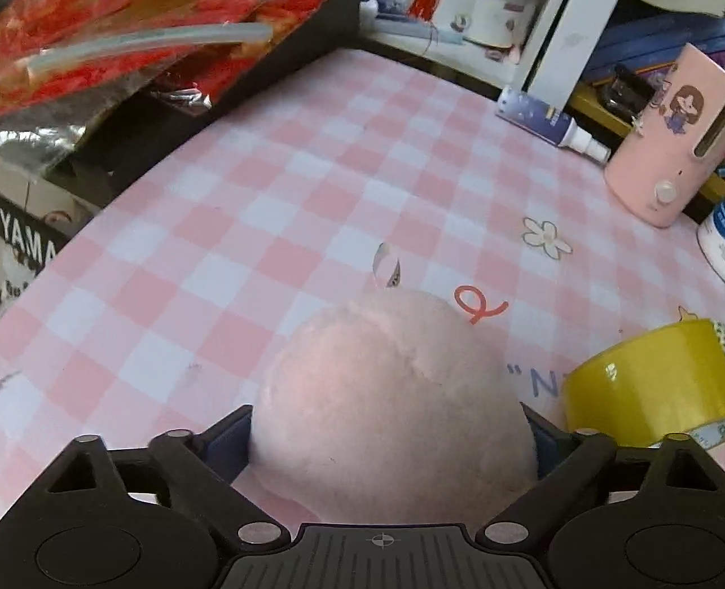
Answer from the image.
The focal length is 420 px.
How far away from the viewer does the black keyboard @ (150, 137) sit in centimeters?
23.2 centimeters
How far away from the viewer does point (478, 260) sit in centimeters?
23.9 centimeters
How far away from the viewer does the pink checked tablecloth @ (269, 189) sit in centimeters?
24.2 centimeters
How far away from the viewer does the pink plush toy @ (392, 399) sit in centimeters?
10.2 centimeters
